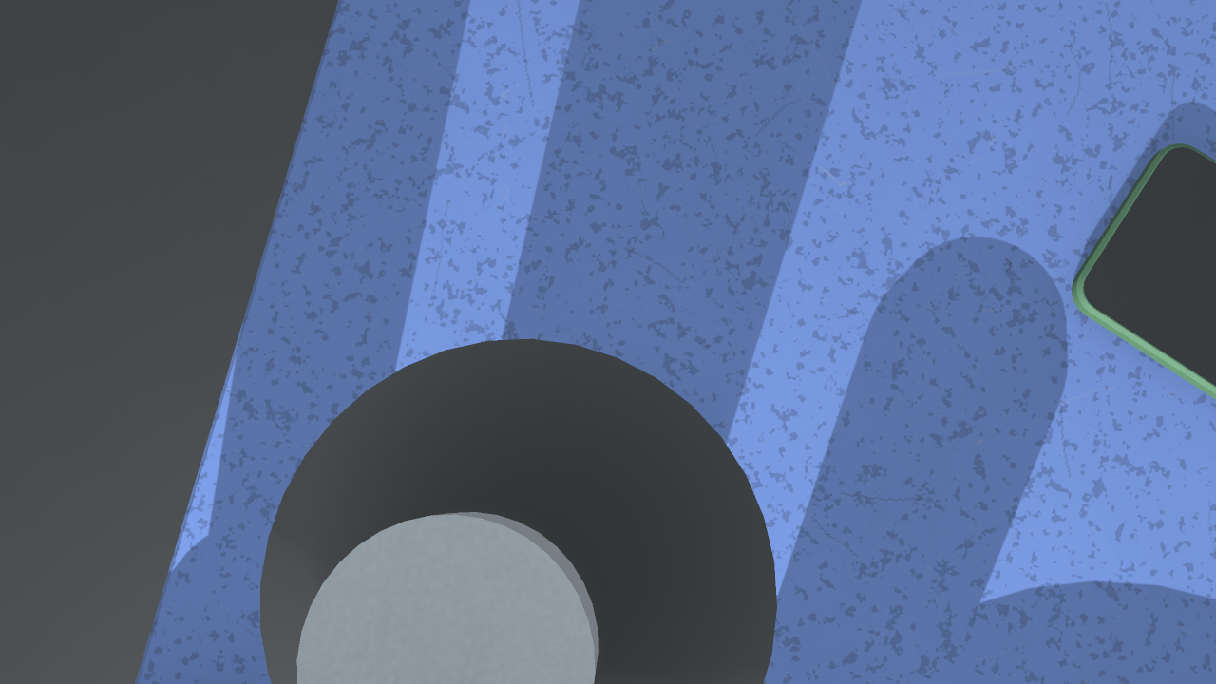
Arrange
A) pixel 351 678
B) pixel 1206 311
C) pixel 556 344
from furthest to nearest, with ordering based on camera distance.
pixel 1206 311 > pixel 556 344 > pixel 351 678

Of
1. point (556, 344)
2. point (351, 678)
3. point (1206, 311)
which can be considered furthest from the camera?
point (1206, 311)

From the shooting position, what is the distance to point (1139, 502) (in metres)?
0.420

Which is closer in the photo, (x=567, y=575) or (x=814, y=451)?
(x=567, y=575)

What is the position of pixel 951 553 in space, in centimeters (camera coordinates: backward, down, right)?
(-41.8, 7.9, 12.8)

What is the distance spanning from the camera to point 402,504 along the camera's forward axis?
5.74 inches

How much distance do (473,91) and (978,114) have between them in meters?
0.200

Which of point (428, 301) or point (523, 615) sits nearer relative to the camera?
point (523, 615)

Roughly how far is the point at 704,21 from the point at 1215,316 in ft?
0.740

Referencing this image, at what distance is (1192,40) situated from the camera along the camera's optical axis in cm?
44.4

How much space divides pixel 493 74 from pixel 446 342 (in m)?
0.109

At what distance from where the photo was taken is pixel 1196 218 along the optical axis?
0.426 m

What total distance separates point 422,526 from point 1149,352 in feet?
1.251

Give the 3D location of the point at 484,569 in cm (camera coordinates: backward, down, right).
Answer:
(-11.3, 2.3, -1.2)

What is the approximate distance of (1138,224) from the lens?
0.426 metres

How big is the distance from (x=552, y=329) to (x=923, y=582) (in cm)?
16.9

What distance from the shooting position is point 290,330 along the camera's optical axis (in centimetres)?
43.2

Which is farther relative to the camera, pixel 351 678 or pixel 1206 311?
pixel 1206 311

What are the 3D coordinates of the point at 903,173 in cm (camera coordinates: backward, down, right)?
(-43.8, -6.6, 11.6)

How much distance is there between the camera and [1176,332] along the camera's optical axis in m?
0.420

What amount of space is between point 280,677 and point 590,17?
32.8cm

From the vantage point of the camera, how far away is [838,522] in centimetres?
42.0

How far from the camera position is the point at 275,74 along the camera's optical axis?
1193 millimetres
